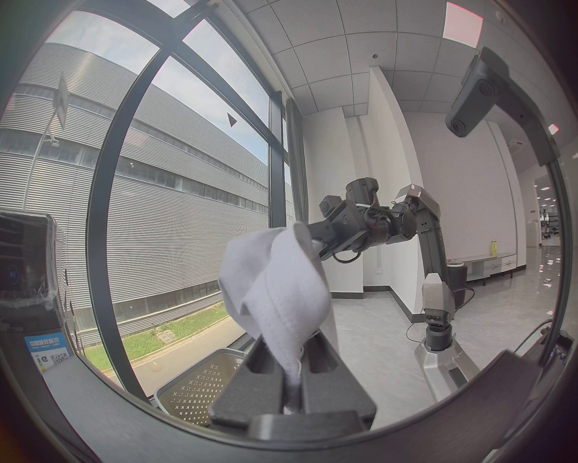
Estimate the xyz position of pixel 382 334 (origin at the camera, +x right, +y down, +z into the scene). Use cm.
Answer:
(77.3, 83.3, 102.6)

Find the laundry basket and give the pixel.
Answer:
(198,379)

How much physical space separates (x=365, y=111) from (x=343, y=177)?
4.349ft

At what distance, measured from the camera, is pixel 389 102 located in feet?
3.99

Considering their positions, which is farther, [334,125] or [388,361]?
[334,125]

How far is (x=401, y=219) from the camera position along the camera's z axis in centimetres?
26.0

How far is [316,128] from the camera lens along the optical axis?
207.6cm

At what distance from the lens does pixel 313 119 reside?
6.875 ft

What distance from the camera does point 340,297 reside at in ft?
6.14

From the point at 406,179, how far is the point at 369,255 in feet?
3.61

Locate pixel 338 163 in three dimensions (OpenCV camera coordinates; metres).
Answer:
(0.686, -0.942, 1.971)

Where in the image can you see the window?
(150, 198)

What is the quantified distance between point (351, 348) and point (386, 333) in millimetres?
363

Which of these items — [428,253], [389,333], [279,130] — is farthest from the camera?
[279,130]

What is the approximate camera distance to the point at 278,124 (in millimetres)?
1651

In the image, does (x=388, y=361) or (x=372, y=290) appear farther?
(x=372, y=290)

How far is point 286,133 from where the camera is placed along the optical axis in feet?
6.05

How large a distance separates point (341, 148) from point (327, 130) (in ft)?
1.22

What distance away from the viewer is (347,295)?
1.84 meters
